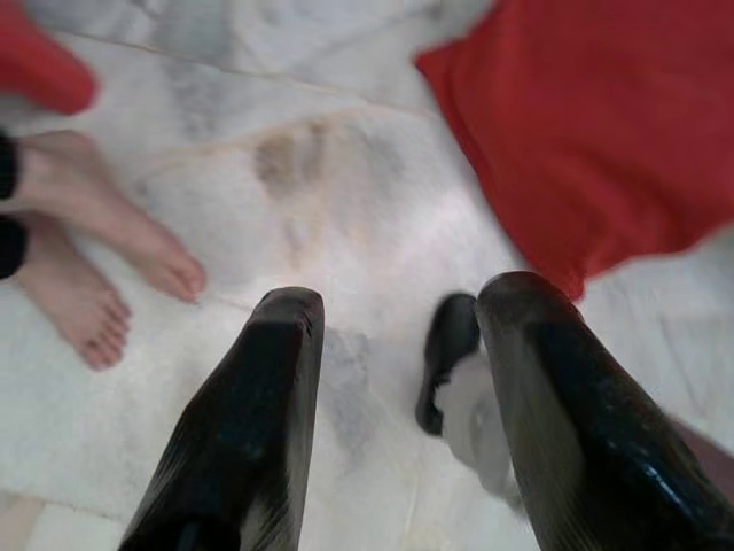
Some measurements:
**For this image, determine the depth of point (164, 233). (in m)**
The camera is 0.520 m from point (164, 233).

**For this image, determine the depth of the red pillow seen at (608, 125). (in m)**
The camera is 0.443 m from the red pillow seen at (608, 125).

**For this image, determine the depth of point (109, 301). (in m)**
The camera is 0.617 m from point (109, 301).

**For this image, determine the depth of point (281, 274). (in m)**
The camera is 0.640 m from point (281, 274).

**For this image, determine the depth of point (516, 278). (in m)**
The camera is 0.099 m from point (516, 278).

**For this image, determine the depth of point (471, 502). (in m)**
The camera is 0.636 m from point (471, 502).

